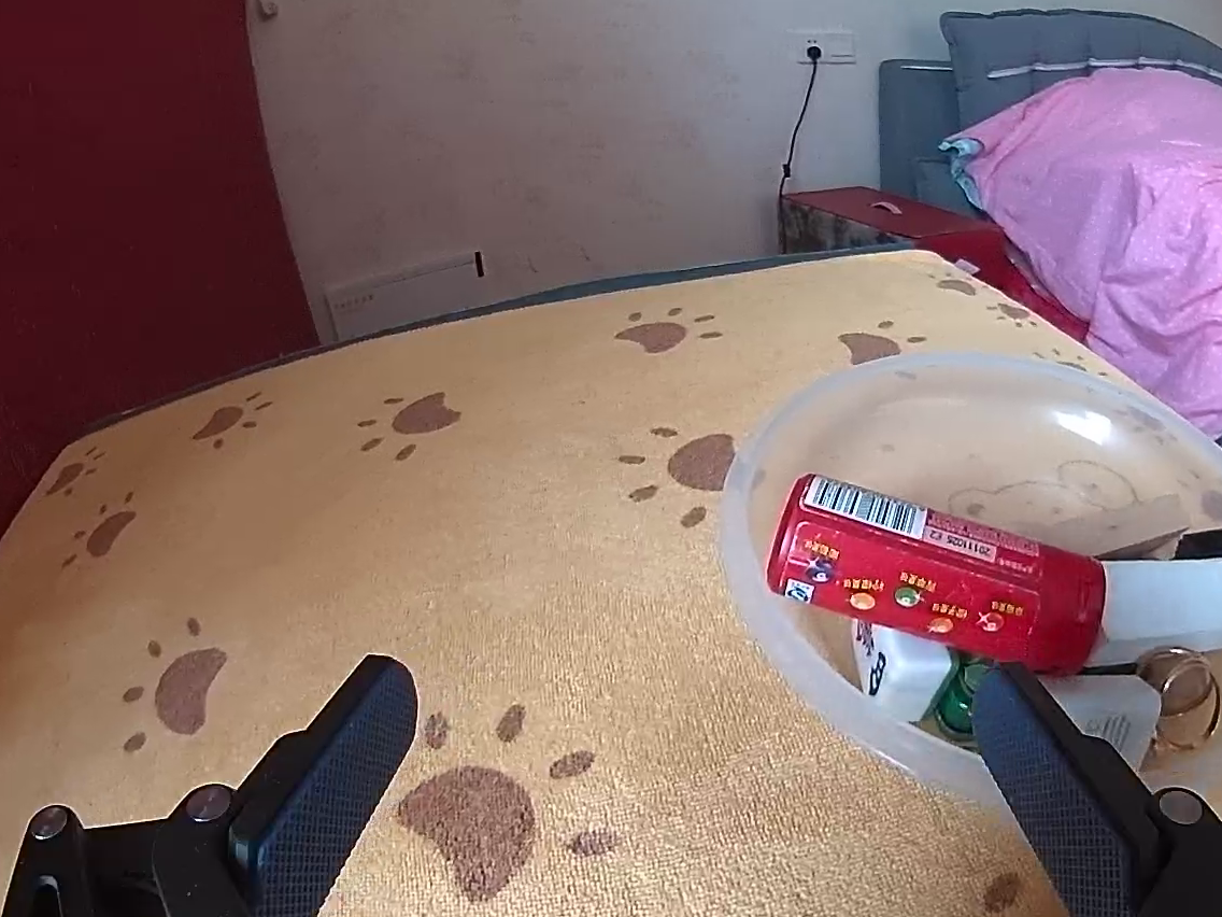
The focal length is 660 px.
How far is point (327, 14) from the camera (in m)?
1.070
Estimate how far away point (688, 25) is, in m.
1.335
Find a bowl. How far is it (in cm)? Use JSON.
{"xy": [1014, 445], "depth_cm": 28.6}
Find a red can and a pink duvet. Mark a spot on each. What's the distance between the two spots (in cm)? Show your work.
Red can: at (853, 552), depth ~ 16.2 cm
Pink duvet: at (1182, 212), depth ~ 84.6 cm
Difference across the image ~ 92.8 cm
Depth difference = 84.6 - 16.2 = 68.4 cm
Straight-line distance = sqrt(difference across the image**2 + depth difference**2) = sqrt(92.8**2 + 68.4**2) = 115.3 cm
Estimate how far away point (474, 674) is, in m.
0.207
